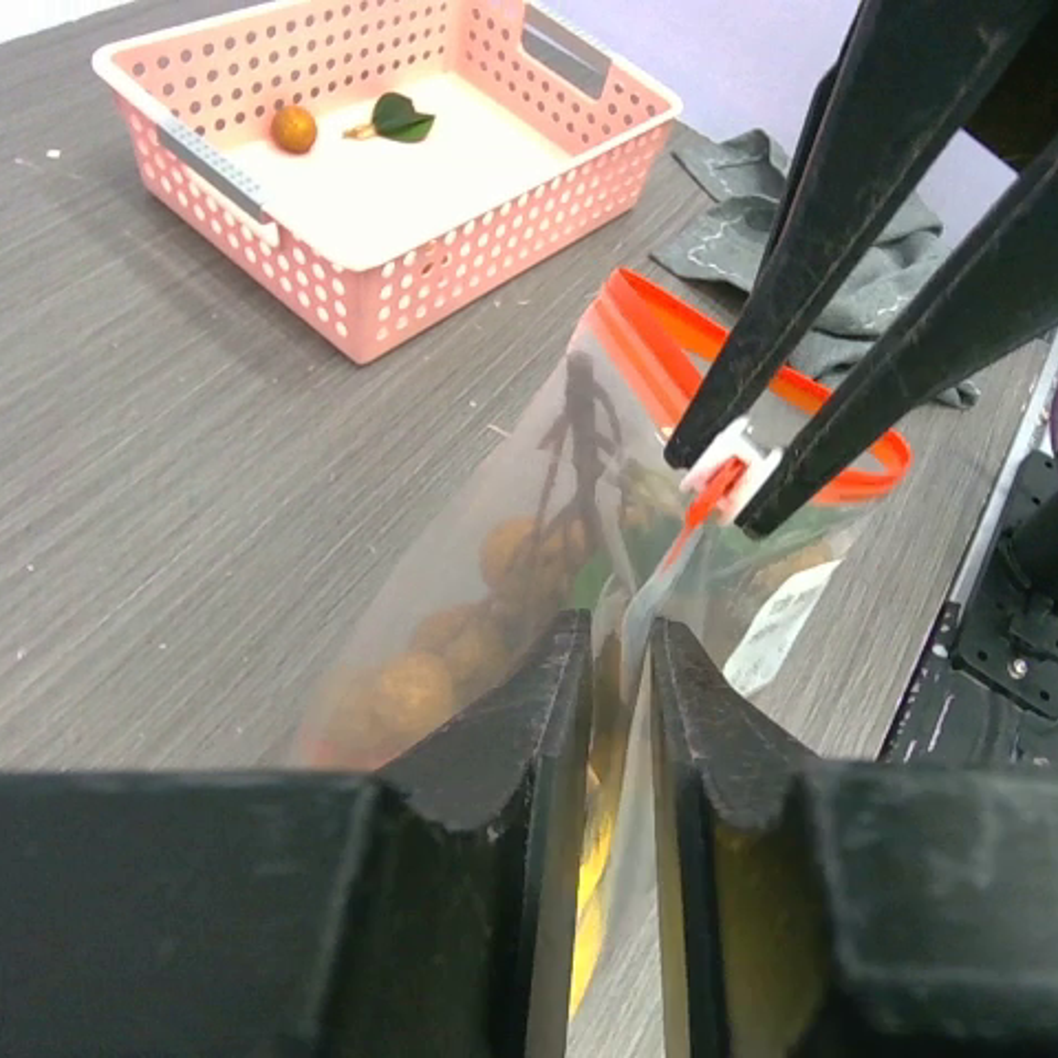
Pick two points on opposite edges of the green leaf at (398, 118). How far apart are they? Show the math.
True span ≈ 3.9 cm
Edge pixels: (376, 108), (427, 133)
Span in pixels = √((427 − 376)² + (133 − 108)²) = 57 px
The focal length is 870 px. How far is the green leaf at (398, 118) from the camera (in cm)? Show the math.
Depth = focal length × true span ÷ span in pixels = 870 × 3.9 ÷ 57 = 59.5 cm
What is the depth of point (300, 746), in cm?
36.9
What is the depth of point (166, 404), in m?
0.444
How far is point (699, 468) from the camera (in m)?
0.127
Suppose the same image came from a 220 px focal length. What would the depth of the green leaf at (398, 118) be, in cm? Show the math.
Depth = focal length × true span ÷ span in pixels = 220 × 3.9 ÷ 57 = 15.1 cm
